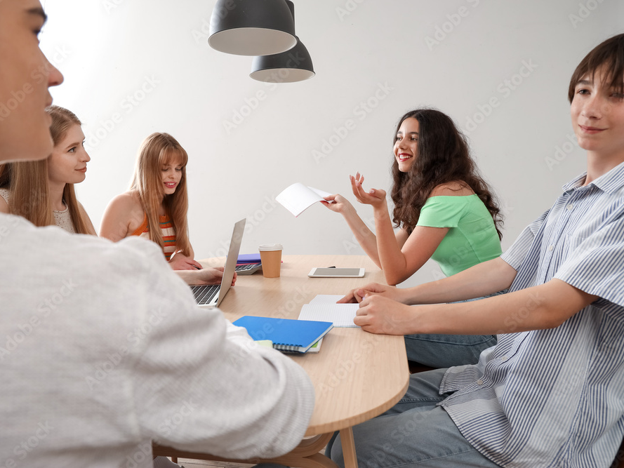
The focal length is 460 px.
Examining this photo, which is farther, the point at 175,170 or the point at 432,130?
the point at 175,170

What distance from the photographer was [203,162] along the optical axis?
3.84 m

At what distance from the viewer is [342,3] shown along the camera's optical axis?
361 cm

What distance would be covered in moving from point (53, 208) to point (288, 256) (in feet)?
3.76

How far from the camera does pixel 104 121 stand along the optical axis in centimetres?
394

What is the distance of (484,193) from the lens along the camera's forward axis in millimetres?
1969

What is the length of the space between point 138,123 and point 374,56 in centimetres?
205

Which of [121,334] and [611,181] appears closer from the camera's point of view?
[121,334]

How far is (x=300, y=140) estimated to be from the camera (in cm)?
373

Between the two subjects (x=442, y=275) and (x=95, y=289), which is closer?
(x=95, y=289)

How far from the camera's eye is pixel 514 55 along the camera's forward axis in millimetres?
3499

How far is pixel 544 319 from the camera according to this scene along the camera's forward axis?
89 centimetres

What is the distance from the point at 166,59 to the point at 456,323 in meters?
3.61

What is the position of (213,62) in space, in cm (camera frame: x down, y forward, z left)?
(-142, 377, 82)

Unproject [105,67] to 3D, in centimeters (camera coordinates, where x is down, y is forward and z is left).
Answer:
(-143, 389, 177)

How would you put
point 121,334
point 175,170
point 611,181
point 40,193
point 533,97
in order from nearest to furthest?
point 121,334, point 611,181, point 40,193, point 175,170, point 533,97

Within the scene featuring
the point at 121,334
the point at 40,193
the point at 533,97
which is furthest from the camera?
the point at 533,97

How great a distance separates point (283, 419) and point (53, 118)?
6.48 feet

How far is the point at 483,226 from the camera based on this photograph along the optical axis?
1.78 m

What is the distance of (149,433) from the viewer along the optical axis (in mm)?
469

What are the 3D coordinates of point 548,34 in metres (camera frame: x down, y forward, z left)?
(-1.50, 3.47, -1.78)

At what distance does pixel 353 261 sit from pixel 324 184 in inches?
62.5

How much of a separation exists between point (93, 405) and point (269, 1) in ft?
5.11
